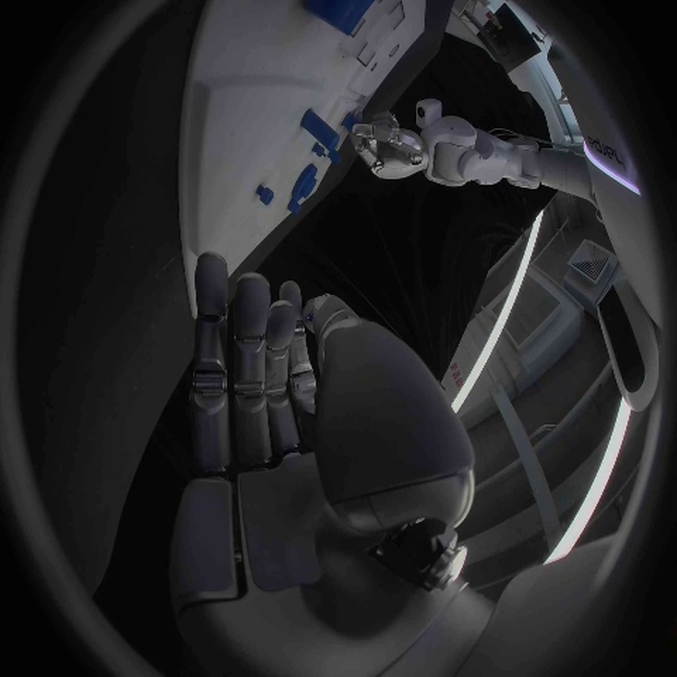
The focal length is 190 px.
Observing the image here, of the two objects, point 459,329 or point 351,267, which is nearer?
point 351,267

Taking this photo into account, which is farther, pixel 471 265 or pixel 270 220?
pixel 471 265

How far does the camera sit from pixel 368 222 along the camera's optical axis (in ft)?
2.46

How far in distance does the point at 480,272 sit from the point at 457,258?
0.34m

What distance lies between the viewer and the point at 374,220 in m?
0.76

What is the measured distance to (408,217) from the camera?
81.3cm

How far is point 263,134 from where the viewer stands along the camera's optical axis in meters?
0.10

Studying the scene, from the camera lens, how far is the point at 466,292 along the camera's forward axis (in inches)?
45.48

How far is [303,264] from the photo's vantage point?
0.64 m

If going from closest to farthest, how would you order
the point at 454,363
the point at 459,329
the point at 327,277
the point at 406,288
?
the point at 327,277
the point at 406,288
the point at 459,329
the point at 454,363

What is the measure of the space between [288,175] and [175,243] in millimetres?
155

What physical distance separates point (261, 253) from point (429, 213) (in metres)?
0.89

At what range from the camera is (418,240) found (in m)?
0.87

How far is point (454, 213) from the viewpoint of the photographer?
0.88 meters

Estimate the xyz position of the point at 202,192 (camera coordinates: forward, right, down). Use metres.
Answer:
(0.085, -0.078, -0.069)

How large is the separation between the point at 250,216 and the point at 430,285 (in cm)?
104.3

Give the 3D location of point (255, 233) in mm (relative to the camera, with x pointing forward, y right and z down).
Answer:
(241, -109, -118)

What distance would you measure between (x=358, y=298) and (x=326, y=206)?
32.1 centimetres

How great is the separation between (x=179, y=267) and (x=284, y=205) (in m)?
0.20

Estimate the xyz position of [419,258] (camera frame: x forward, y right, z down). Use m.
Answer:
(0.905, 0.452, -0.332)

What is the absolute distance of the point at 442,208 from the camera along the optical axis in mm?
844

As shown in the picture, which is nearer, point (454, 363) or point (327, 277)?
point (327, 277)

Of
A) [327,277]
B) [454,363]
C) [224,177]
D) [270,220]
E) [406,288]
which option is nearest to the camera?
[224,177]
